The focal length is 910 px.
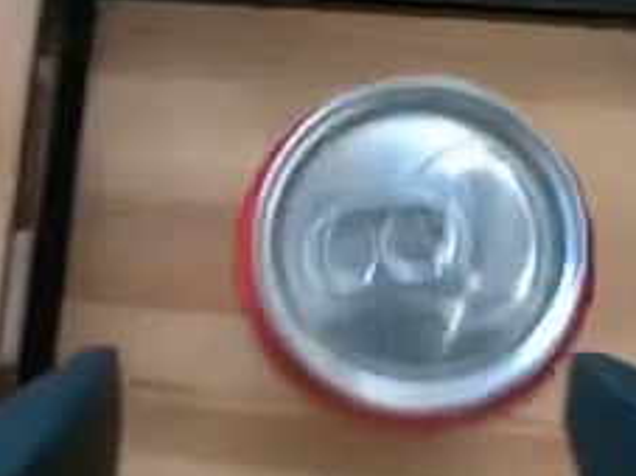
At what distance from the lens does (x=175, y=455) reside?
0.893ft

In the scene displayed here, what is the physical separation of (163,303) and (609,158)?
0.14 meters

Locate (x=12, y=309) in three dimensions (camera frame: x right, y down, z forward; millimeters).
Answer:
(-83, 19, 243)

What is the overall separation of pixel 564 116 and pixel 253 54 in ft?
0.33

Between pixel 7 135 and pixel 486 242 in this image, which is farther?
pixel 7 135

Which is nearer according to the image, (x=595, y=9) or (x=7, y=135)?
(x=7, y=135)

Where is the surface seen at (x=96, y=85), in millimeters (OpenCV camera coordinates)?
(-72, -49, 291)

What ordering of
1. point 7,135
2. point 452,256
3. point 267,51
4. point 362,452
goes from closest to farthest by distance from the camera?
point 452,256 → point 7,135 → point 362,452 → point 267,51

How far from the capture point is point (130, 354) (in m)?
0.28

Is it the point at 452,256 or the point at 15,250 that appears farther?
the point at 15,250

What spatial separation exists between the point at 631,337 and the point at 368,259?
0.365ft

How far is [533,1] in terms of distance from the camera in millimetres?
280

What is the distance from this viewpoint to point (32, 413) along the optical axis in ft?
0.27

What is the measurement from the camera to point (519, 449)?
268 millimetres

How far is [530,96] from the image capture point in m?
0.29

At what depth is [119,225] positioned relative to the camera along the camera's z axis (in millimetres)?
284

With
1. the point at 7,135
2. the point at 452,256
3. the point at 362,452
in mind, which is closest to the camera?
the point at 452,256

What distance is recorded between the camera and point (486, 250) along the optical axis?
0.20 meters

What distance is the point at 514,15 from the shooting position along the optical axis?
290 mm

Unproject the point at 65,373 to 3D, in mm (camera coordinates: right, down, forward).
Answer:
(-26, 14, 93)

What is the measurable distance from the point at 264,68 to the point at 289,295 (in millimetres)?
116

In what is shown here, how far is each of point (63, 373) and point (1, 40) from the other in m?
0.18

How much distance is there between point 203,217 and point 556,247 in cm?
12.0
